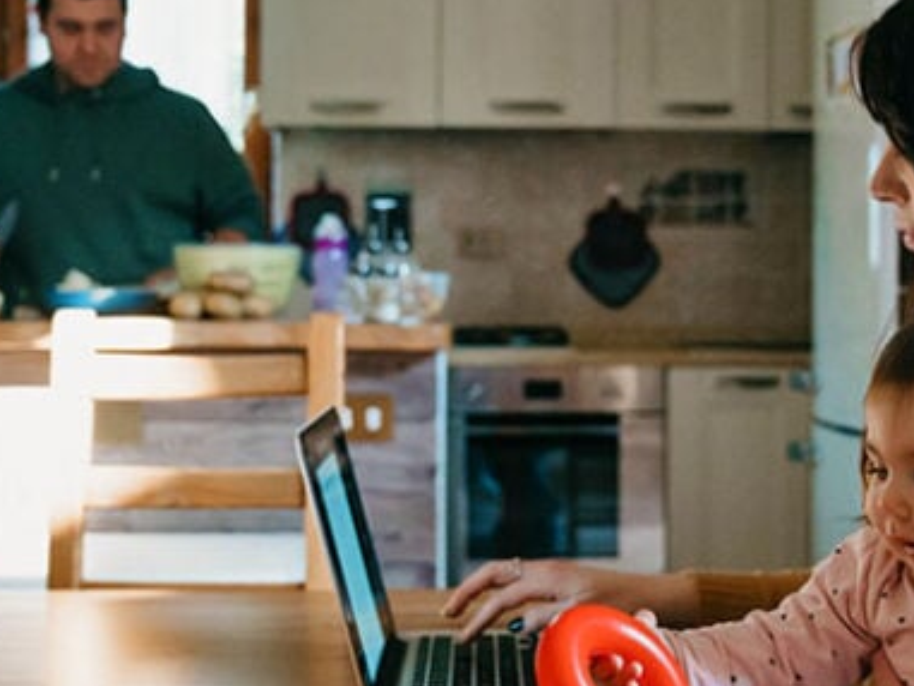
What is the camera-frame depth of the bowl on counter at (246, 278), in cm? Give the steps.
Edge pixels: (174, 273), (301, 278)
Actual span across the line of sight ≈ 21.2 cm
Apparent span = sqrt((301 - 174)^2 + (278 - 273)^2) = 127 px
Focal length ≈ 1910 px
Depth = focal length * actual span / apparent span = 1910 * 21.2 / 127 = 318.8 cm
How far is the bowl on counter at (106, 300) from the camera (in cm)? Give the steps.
Edge pixels: (49, 299), (162, 299)
Actual span across the line of sight ≈ 19.7 cm
Apparent span = 162 - 49 = 113 px
Depth = focal length * actual span / apparent span = 1910 * 19.7 / 113 = 333.0 cm
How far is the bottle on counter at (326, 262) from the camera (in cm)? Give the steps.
Edge pixels: (329, 212), (329, 311)
Actual span across the line of sight ≈ 22.7 cm
Apparent span = 311 - 212 = 99 px
Depth = focal length * actual span / apparent span = 1910 * 22.7 / 99 = 437.9 cm
